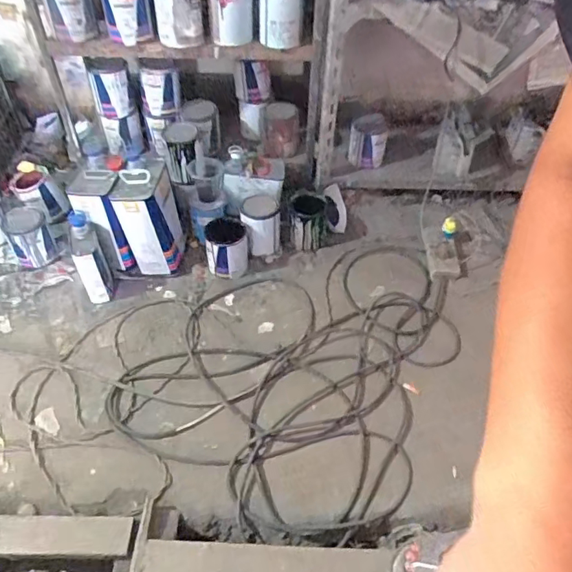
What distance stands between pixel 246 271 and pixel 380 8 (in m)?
0.690

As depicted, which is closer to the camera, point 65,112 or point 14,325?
point 14,325

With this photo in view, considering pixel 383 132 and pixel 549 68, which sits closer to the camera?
pixel 549 68

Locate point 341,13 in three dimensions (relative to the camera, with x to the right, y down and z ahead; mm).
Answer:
(123, -605, 1124)

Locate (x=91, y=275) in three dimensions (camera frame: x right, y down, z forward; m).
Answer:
(-0.467, -0.026, 1.218)

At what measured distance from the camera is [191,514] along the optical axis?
95.7cm

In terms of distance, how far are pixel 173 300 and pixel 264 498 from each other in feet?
1.794

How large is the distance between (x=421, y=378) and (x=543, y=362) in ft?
2.977

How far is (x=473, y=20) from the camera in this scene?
113.5cm

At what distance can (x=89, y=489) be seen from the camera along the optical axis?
97.9 cm

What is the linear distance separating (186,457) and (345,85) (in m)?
1.017

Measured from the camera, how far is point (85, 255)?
45.78 inches

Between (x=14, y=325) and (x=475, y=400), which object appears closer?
(x=475, y=400)

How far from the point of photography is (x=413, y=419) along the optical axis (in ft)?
3.505

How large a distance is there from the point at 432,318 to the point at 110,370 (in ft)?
2.524

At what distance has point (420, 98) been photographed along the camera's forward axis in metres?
1.832

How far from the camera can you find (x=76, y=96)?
1727 mm

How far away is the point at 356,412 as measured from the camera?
108.0 centimetres

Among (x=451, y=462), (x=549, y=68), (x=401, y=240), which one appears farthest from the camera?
(x=401, y=240)

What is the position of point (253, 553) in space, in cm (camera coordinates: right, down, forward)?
(-5.6, 45.8, 86.7)

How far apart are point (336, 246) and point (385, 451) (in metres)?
0.589

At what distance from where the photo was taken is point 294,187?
136.3 centimetres

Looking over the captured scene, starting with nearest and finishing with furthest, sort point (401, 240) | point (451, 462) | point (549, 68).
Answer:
point (451, 462) → point (549, 68) → point (401, 240)
